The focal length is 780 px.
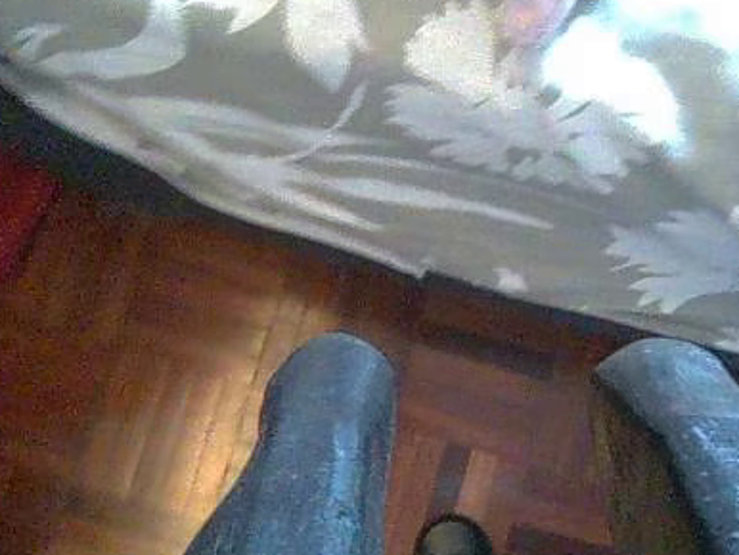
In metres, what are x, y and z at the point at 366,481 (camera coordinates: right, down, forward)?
(0.000, 0.019, 0.070)

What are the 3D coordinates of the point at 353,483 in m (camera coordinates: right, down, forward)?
(-0.001, 0.018, 0.068)

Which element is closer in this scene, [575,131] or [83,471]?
[575,131]

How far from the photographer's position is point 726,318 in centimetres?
40.5

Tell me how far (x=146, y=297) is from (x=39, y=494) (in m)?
0.199

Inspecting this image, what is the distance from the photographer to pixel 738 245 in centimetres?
32.2

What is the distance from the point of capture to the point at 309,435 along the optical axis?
7.3cm

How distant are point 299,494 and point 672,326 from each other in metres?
0.423

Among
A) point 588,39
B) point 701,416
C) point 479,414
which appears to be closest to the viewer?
point 701,416

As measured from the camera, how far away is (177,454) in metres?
0.693

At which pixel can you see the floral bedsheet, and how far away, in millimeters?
[450, 127], 308 millimeters

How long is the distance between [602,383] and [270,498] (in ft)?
0.170

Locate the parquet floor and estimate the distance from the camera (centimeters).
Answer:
(106,456), 69.7 centimeters

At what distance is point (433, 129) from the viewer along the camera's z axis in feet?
1.025

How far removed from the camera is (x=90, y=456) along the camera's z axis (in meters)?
0.698

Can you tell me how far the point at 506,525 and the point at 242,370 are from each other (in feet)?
0.899

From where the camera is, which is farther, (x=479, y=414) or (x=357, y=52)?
(x=479, y=414)

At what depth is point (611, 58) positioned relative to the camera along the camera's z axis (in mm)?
274

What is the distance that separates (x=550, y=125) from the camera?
0.953ft
